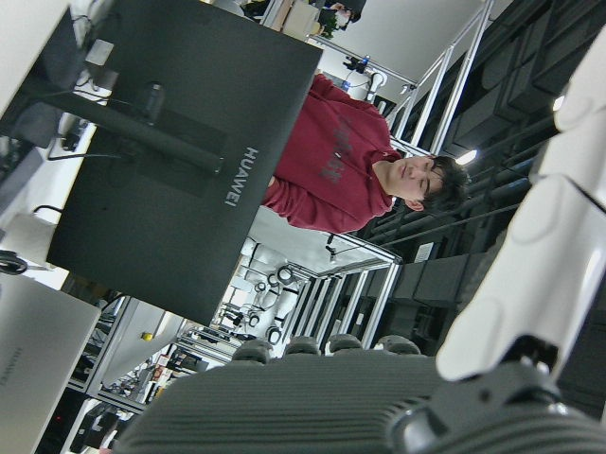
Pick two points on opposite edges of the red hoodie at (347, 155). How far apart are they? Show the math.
True span ≈ 48.5 cm
Opposite edges: (316, 229), (369, 104)
Span in pixels = √((369 - 316)² + (229 - 104)²) = 136 px
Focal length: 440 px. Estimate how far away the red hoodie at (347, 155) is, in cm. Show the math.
Distance from the camera = focal length · true span / span in pixels = 440 · 48.5 / 136 = 156.9 cm
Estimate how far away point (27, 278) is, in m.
0.844
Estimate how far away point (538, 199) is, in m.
0.112
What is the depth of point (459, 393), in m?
0.093
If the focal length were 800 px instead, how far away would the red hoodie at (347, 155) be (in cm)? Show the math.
Distance from the camera = focal length · true span / span in pixels = 800 · 48.5 / 136 = 285.3 cm
